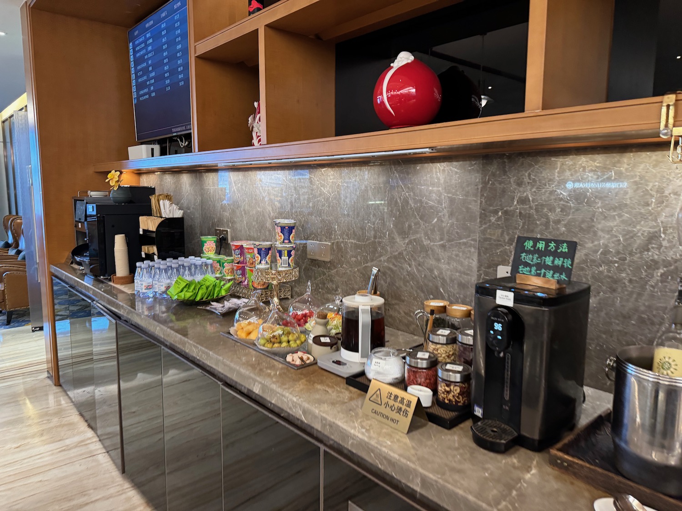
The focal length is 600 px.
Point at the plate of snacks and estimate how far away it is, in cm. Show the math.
Pixel: (279, 339)
Endpoints: (258, 336), (305, 341)
Size in pixels = sqrt((305 - 258)^2 + (341 - 336)^2) = 47 px
Actual size ≈ 13.5 cm
Depth = focal length * actual size / size in pixels = 600 * 13.5 / 47 = 172.3 cm
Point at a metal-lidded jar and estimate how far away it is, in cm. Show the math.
Pixel: (454, 386)
Endpoints: (453, 411), (454, 364)
Size in pixels = sqrt((454 - 453)^2 + (411 - 364)^2) = 47 px
Actual size ≈ 10.2 cm
Depth = focal length * actual size / size in pixels = 600 * 10.2 / 47 = 130.2 cm
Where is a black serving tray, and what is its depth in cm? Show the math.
Pixel: (430, 411)
Endpoints: (347, 377), (463, 421)
Size in pixels = sqrt((463 - 347)^2 + (421 - 377)^2) = 124 px
Actual size ≈ 26.4 cm
Depth = focal length * actual size / size in pixels = 600 * 26.4 / 124 = 127.7 cm
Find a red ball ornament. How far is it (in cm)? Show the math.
Pixel: (407, 93)
Endpoints: (398, 126), (416, 59)
Size in pixels = sqrt((416 - 398)^2 + (126 - 59)^2) = 69 px
Actual size ≈ 17.3 cm
Depth = focal length * actual size / size in pixels = 600 * 17.3 / 69 = 150.4 cm
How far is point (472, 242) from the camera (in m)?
1.686
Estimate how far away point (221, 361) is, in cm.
165.1
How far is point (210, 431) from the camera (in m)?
1.740
